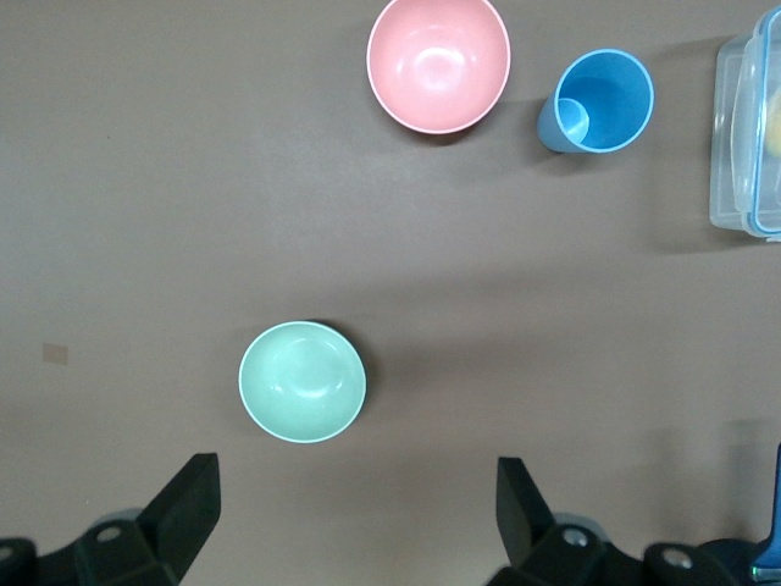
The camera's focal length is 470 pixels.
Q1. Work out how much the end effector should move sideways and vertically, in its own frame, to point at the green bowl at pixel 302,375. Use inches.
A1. Move 3.6 in left and 3.0 in down.

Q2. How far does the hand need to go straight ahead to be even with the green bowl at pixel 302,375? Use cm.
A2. 37.7 cm in the pointing direction.

